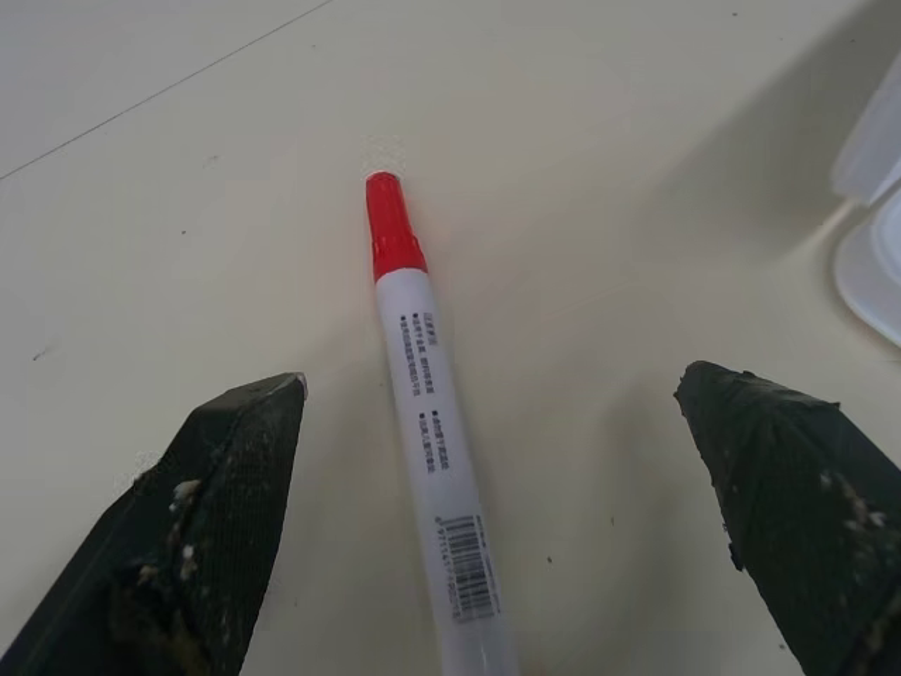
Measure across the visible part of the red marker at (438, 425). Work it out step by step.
Actual size ≈ 1.3 cm
Endpoints: (402, 432), (461, 421)
Size in pixels = √((461 - 402)² + (432 - 421)²) = 60 px
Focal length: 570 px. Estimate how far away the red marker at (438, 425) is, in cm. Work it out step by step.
Depth = focal length · actual size / size in pixels = 570 · 1.3 / 60 = 12.3 cm
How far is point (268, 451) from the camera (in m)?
0.083
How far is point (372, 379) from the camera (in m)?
0.139
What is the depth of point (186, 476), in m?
0.065
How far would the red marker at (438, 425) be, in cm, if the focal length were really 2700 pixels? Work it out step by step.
Depth = focal length · actual size / size in pixels = 2700 · 1.3 / 60 = 58.5 cm
